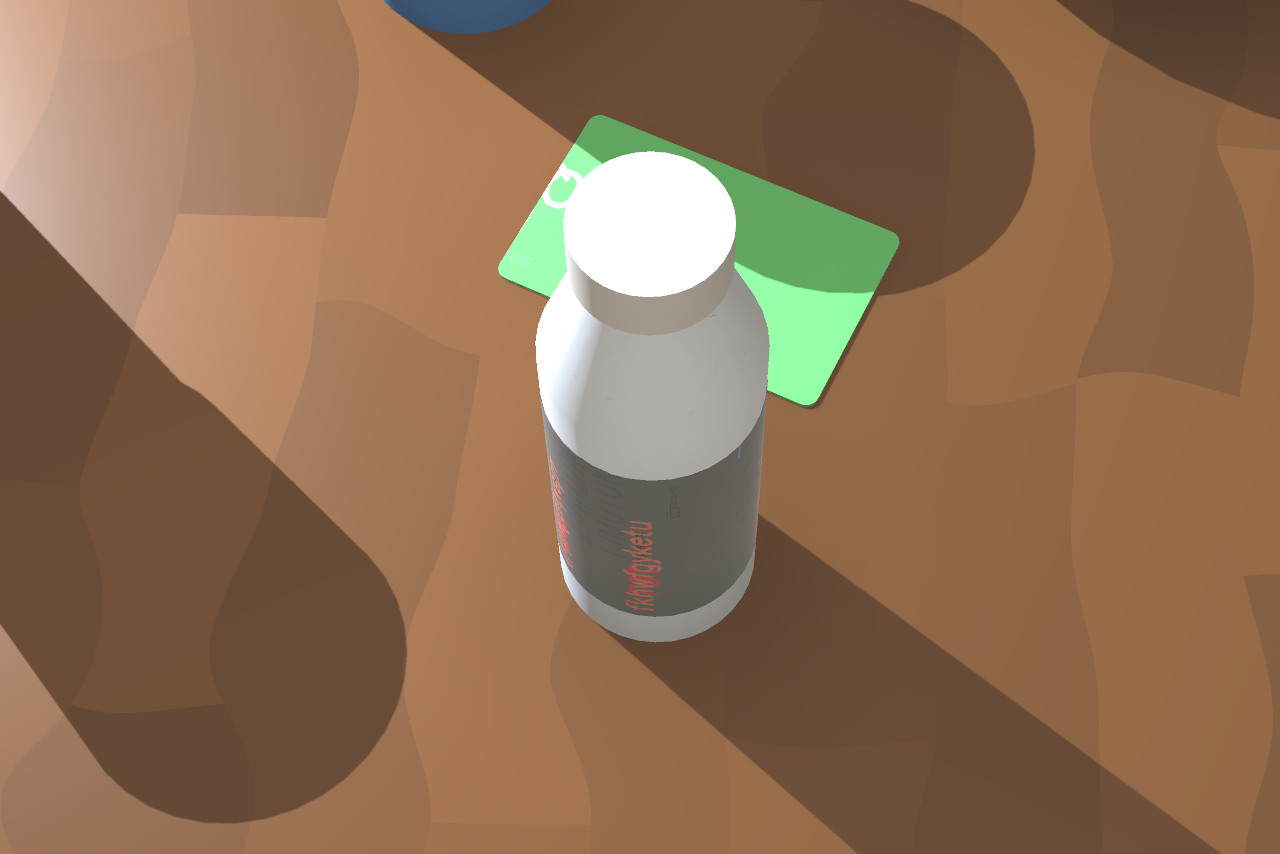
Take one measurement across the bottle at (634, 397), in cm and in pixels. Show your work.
True span ≈ 4.3 cm
Opposite edges: (540, 397), (766, 397)
Span in pixels = 766 − 540 = 226 px
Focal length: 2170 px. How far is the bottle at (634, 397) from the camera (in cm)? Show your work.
Depth = focal length × true span ÷ span in pixels = 2170 × 4.3 ÷ 226 = 41.3 cm
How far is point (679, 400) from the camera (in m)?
0.395
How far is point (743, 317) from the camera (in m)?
0.398
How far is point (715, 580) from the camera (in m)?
0.466
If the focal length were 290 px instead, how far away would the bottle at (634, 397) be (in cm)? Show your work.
Depth = focal length × true span ÷ span in pixels = 290 × 4.3 ÷ 226 = 5.5 cm
